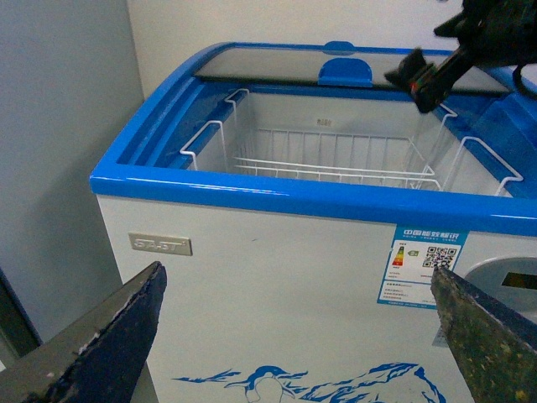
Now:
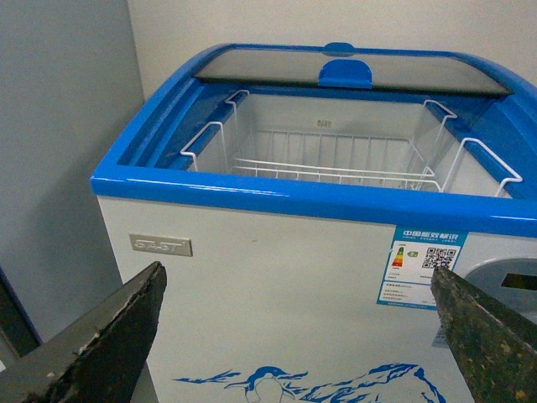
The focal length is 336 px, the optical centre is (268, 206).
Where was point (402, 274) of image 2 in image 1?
[402, 274]
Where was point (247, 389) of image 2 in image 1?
[247, 388]
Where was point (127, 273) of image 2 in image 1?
[126, 273]
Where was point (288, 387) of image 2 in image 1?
[288, 386]
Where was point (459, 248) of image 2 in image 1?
[460, 247]
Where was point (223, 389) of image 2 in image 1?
[223, 388]
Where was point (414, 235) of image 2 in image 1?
[415, 234]
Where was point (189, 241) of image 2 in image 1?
[189, 240]
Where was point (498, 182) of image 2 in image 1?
[499, 181]
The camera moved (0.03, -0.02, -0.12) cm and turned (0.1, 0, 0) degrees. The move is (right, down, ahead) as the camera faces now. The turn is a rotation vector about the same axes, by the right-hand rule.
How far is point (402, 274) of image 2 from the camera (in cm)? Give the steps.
Match in image 1: (402, 274)
Lens distortion: small
Without the rotation = (402, 274) rotated by (-0.1, 0, 0) degrees = (402, 275)
Disparity in y = 275 - 274 = 1 px, too small to triangulate
Depth ≈ 34.0 cm
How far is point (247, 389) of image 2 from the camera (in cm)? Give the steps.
Match in image 1: (247, 388)
Lens distortion: small
Without the rotation = (247, 388) rotated by (-0.1, 0, 0) degrees = (247, 389)
Disparity in x = 247 - 247 = 0 px, too small to triangulate
Depth ≈ 50.0 cm
